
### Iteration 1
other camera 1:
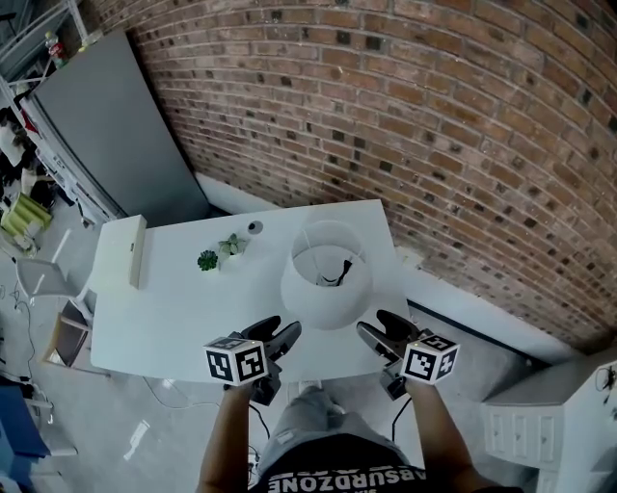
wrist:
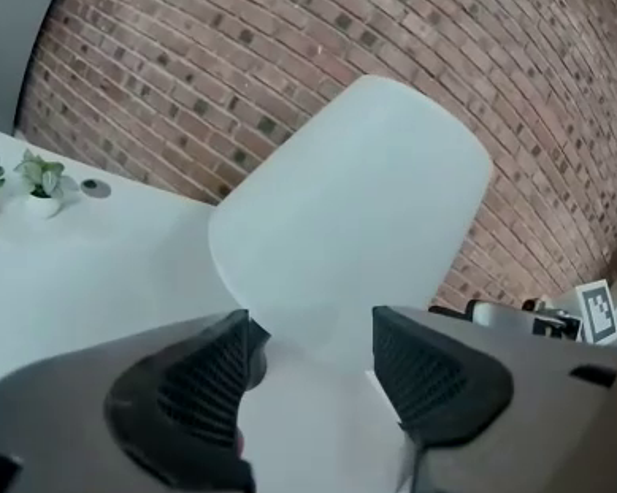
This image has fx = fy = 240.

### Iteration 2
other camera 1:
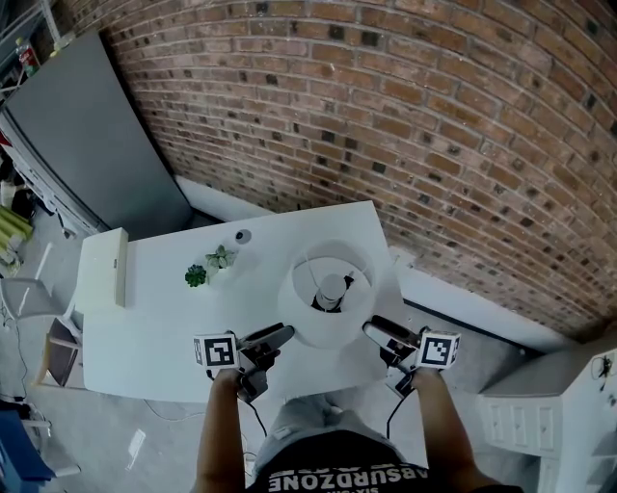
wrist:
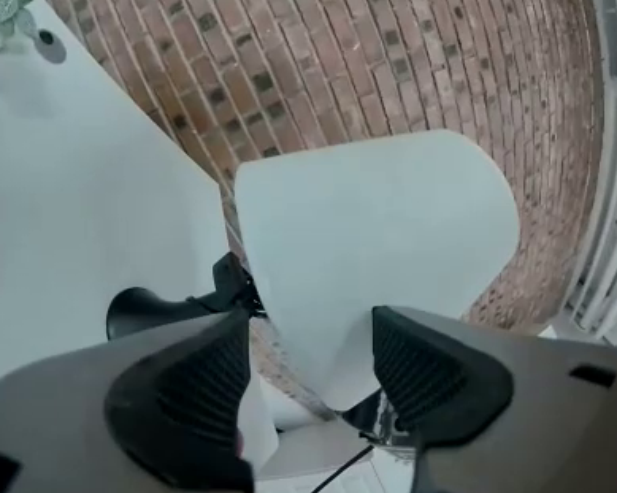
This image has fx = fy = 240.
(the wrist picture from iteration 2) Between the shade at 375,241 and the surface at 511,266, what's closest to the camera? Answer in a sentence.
I'd say the shade at 375,241.
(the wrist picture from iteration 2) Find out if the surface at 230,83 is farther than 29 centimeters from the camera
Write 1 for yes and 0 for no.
1
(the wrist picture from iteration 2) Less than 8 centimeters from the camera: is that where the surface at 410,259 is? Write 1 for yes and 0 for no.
0
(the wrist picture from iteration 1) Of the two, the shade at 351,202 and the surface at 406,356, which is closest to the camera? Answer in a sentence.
It looks like the surface at 406,356 is nearer.
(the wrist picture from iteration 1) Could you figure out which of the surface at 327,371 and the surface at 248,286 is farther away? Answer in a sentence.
That's the surface at 327,371.
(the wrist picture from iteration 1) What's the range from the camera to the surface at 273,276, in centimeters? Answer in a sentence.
It's 14.7 centimeters away.
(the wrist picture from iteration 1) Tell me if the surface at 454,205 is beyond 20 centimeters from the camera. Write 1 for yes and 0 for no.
0
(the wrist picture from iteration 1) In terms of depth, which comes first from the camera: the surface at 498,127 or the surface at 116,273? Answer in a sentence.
The surface at 116,273 is closer to the camera.
